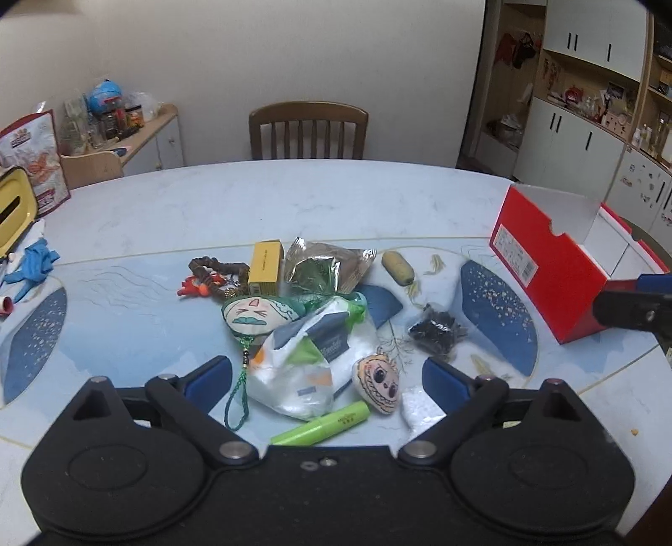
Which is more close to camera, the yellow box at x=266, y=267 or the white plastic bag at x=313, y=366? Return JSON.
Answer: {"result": "white plastic bag"}
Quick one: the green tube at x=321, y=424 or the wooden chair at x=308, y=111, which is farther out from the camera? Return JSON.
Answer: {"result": "wooden chair"}
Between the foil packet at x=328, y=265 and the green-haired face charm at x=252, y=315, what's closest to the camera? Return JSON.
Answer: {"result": "green-haired face charm"}
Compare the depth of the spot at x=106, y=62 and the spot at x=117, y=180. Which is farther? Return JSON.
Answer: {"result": "spot at x=106, y=62"}
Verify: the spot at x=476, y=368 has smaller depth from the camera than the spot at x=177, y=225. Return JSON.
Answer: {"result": true}
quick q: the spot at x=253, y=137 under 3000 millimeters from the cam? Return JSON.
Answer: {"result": true}
